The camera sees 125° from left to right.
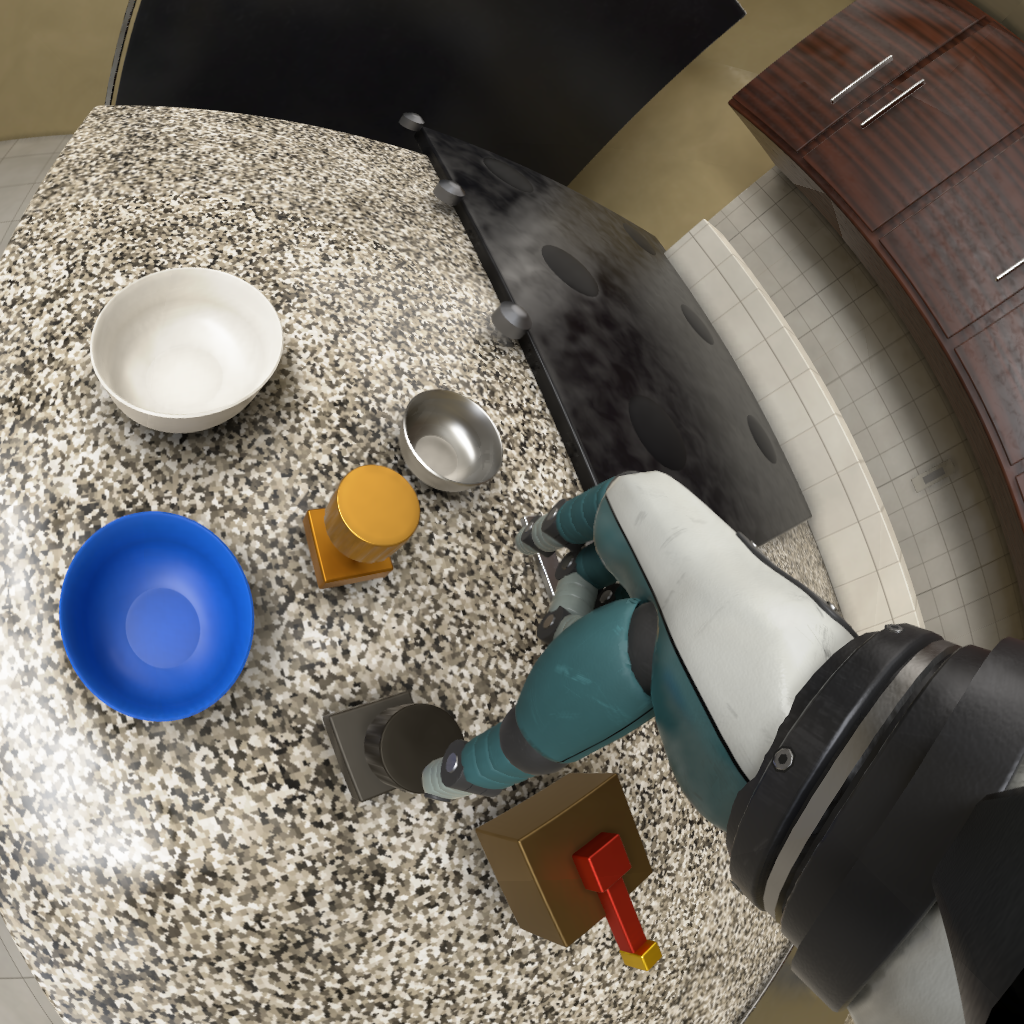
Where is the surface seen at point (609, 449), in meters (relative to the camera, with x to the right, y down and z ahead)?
(0.110, -0.071, 0.519)

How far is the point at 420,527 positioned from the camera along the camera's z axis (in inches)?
14.14

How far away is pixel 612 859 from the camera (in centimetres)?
22.7

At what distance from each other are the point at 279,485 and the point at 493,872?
303 millimetres

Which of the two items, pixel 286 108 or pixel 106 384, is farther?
pixel 286 108

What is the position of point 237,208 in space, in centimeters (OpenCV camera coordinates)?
(-29.6, -32.8, 37.1)

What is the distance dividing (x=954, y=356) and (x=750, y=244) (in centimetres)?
121.2

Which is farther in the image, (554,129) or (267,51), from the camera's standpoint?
(554,129)

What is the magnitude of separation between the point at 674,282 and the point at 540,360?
0.754 meters

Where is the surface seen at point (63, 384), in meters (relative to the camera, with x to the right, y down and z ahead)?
(-0.323, -0.092, 0.219)

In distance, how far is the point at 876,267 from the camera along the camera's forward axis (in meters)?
1.129

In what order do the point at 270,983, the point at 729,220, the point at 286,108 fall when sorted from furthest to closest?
1. the point at 729,220
2. the point at 286,108
3. the point at 270,983

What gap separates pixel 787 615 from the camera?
0.071m

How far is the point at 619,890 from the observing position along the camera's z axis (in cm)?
22.3

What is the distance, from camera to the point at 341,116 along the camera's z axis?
110.1 cm

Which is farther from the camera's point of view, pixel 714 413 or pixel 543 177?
pixel 543 177

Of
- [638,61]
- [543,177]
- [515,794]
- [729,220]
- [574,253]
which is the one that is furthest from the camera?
[729,220]

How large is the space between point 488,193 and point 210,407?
0.619m

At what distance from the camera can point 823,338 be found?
5.224ft

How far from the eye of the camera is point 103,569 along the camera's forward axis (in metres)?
0.191

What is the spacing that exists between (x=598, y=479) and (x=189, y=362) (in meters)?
0.397

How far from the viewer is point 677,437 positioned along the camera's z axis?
636 mm

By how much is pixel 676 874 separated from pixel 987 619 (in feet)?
6.197
